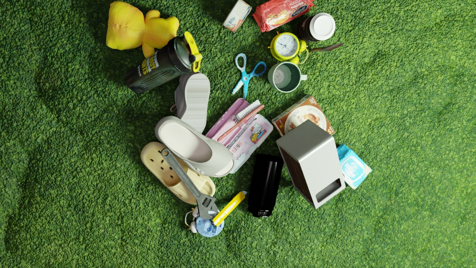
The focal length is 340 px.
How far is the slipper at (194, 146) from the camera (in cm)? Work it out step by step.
Opposite edges: (155, 125), (230, 170)
Actual size parallel to the image plane ≈ 24.6 cm
Size in the image = √((230 − 155)² + (170 − 125)²) = 87 px
Distance = focal length × actual size ÷ size in the image = 340 × 24.6 ÷ 87 = 96.1 cm
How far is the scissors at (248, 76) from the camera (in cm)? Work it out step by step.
Opposite edges: (260, 61), (244, 98)
Actual size parallel to the image plane ≈ 12.1 cm
Size in the image = √((260 − 244)² + (98 − 61)²) = 40 px
Distance = focal length × actual size ÷ size in the image = 340 × 12.1 ÷ 40 = 102.8 cm
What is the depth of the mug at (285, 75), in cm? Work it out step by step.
Opposite edges: (274, 64), (296, 88)
Actual size parallel to the image plane ≈ 9.4 cm
Size in the image = √((296 − 274)² + (88 − 64)²) = 33 px
Distance = focal length × actual size ÷ size in the image = 340 × 9.4 ÷ 33 = 96.8 cm
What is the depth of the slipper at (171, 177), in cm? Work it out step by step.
Opposite edges: (143, 147), (212, 196)
Actual size parallel to the image plane ≈ 25.4 cm
Size in the image = √((212 − 143)² + (196 − 147)²) = 85 px
Distance = focal length × actual size ÷ size in the image = 340 × 25.4 ÷ 85 = 101.6 cm
